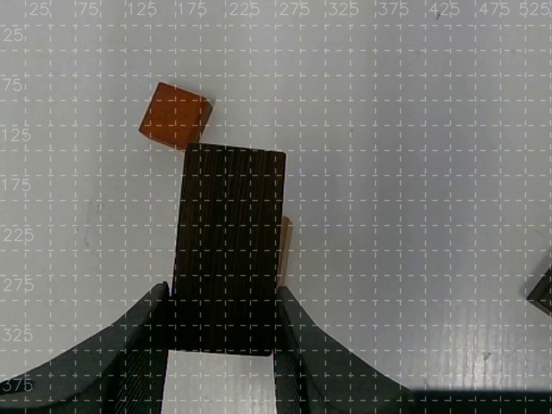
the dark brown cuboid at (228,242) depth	14.0 cm
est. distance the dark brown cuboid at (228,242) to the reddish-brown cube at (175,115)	14.5 cm
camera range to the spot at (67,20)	29.7 cm
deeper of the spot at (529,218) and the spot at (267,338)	the spot at (529,218)
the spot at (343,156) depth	26.7 cm
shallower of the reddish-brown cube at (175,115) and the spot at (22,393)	the spot at (22,393)
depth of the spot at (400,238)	25.8 cm
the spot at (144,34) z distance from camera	29.0 cm
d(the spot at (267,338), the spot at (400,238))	14.0 cm
